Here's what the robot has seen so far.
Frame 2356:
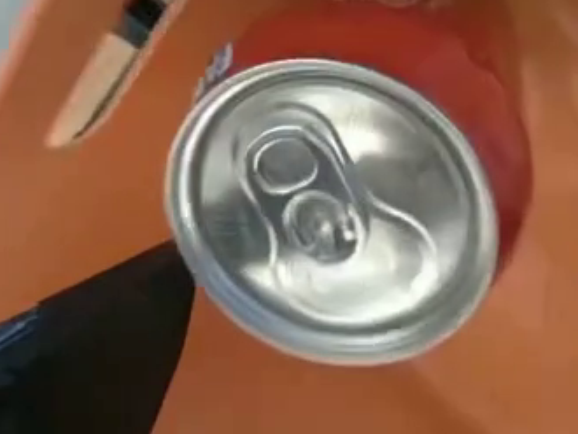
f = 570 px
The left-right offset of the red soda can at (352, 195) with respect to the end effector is 5 mm left.
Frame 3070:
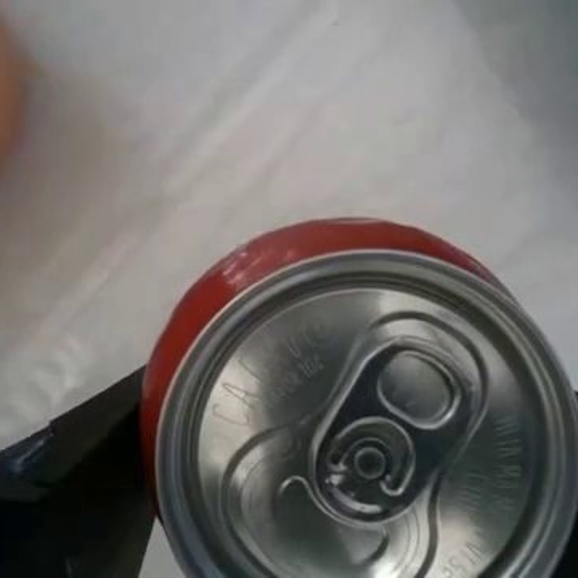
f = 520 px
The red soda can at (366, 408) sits 39 mm from the gripper's fingertips.
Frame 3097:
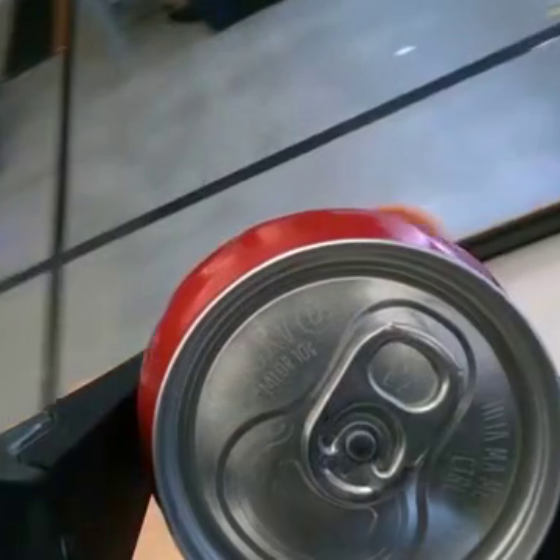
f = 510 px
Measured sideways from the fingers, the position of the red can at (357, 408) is 4 mm right.
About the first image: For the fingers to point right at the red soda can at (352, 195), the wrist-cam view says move up.
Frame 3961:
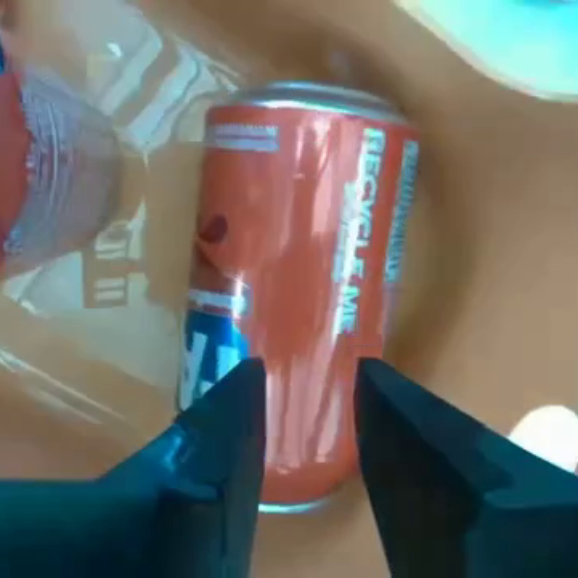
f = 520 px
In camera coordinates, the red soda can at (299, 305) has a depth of 131 mm.
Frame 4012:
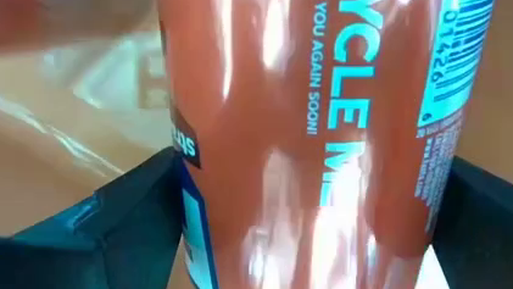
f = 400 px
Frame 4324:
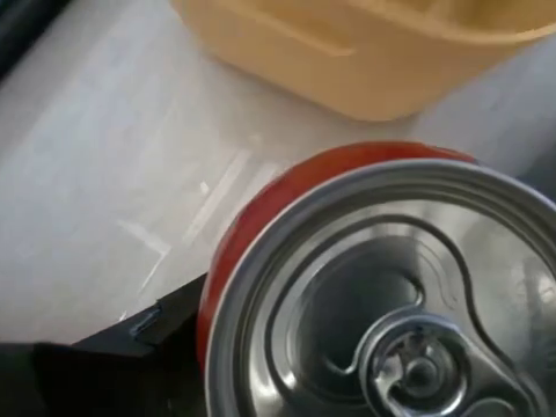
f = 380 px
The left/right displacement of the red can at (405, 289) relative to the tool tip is 5 mm right.
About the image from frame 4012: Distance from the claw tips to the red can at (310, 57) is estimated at 53 mm.
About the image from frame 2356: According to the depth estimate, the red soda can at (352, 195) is 92 mm from the camera.
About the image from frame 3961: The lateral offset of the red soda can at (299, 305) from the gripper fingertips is 3 mm right.
